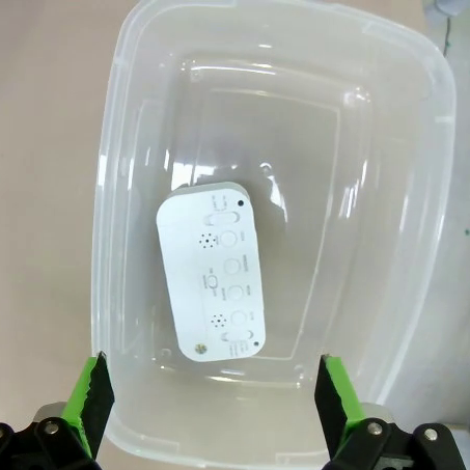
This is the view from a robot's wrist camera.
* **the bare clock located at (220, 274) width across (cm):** 7.2
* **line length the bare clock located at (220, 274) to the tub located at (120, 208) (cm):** 9.3
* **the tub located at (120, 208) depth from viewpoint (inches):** 9.1
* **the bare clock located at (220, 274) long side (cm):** 13.9
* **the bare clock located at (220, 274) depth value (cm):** 28.1
